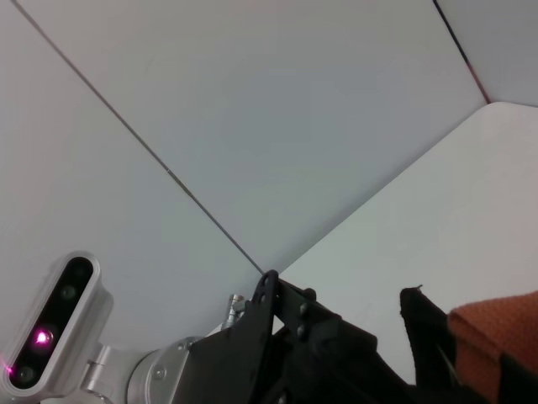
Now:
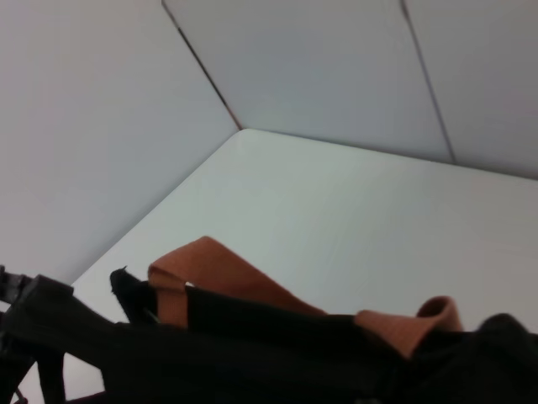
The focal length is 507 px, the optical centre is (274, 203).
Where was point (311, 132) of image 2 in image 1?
out of view
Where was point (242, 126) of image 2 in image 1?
[491, 99]
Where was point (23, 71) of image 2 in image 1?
[265, 42]
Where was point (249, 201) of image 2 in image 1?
[503, 191]
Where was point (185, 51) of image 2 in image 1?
[433, 11]
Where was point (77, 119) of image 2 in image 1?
[312, 91]
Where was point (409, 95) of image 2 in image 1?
out of view
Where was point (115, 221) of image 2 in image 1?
[340, 200]
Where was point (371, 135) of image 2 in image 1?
out of view
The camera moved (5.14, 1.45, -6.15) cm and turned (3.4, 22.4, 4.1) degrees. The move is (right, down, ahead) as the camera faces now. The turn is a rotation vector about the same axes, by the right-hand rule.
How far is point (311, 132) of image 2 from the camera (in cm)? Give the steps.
Match in image 1: out of view, so can't triangulate
Estimated depth ≈ 71.6 cm
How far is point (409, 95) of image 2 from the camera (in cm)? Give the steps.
Match in image 1: out of view, so can't triangulate
Estimated depth ≈ 52.4 cm
